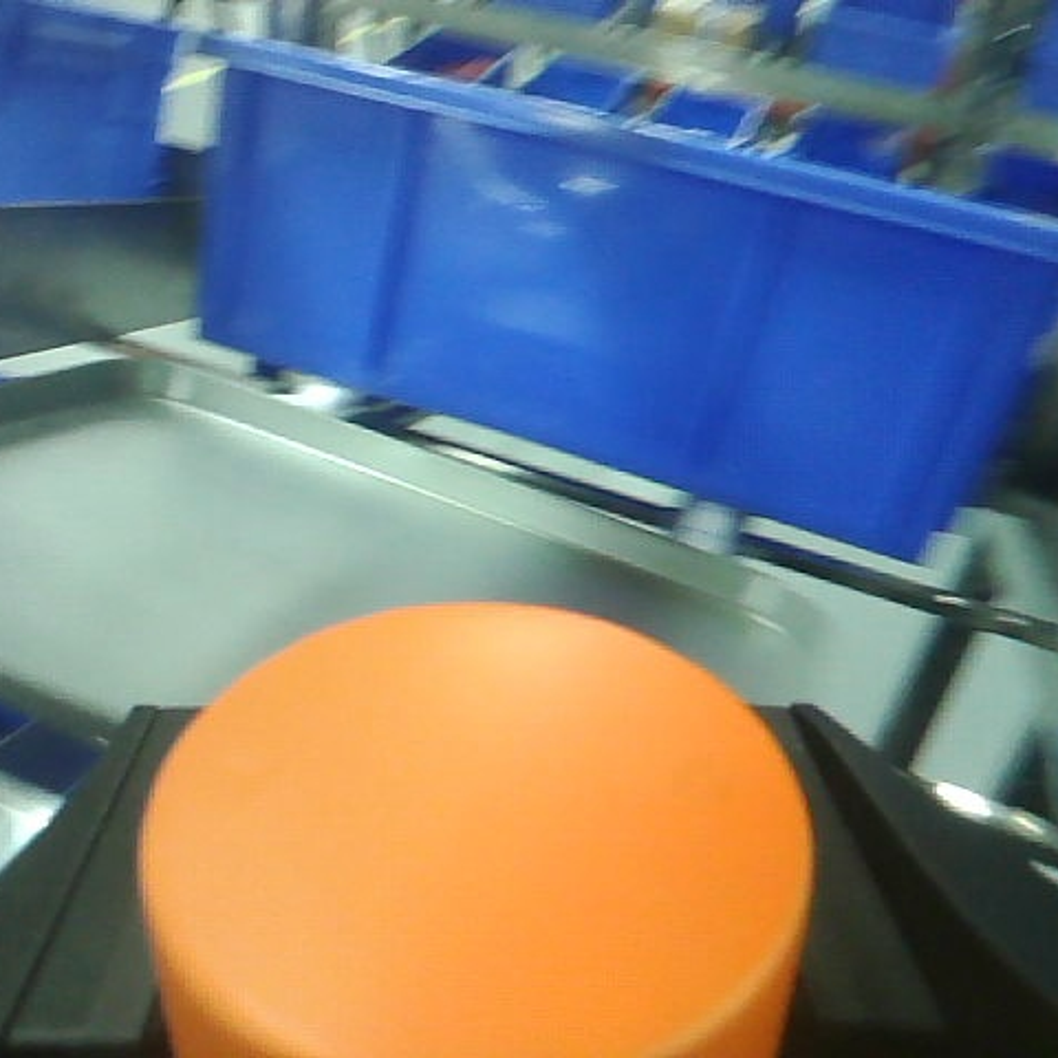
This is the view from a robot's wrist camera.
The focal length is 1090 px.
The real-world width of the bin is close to 169 mm.
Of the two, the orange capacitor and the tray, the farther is the tray.
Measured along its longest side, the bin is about 441 mm.
